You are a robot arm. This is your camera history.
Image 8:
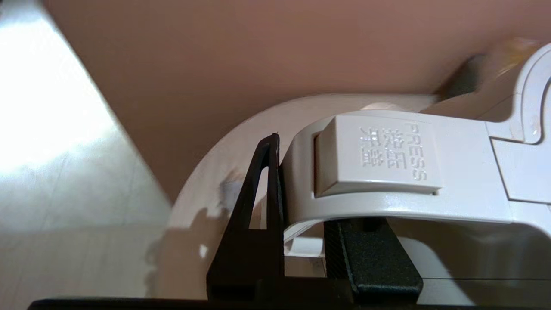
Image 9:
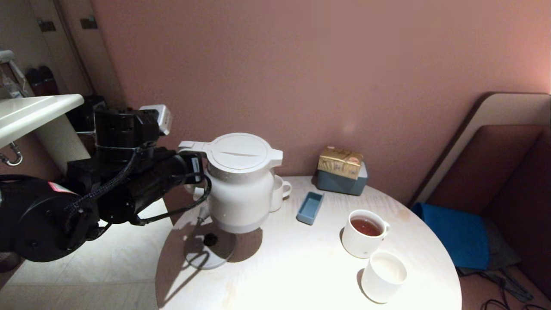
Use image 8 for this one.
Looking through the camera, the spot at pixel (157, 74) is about 500 millimeters away.
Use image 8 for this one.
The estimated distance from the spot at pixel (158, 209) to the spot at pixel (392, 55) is 1092 millimeters.
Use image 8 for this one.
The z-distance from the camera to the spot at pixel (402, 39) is 474 millimeters.
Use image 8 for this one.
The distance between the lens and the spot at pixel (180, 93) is 547 millimeters.
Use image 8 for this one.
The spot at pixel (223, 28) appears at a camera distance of 432 millimeters.
